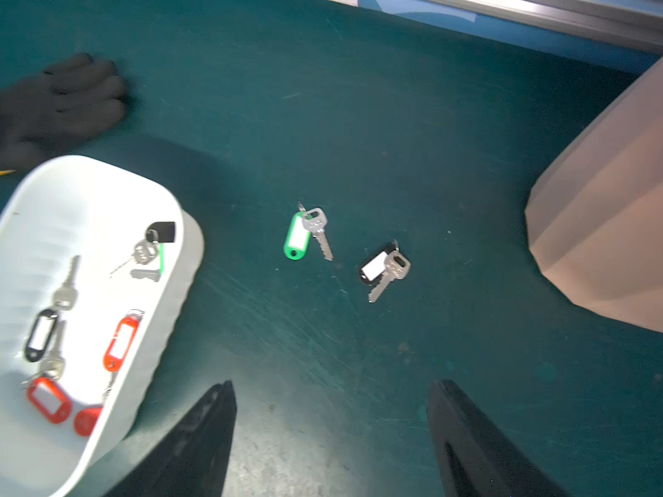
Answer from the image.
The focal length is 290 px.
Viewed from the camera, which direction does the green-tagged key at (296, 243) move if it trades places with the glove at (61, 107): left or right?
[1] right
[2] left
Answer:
2
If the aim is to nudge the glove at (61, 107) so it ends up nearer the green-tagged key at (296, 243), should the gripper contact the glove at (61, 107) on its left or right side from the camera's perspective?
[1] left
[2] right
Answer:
1
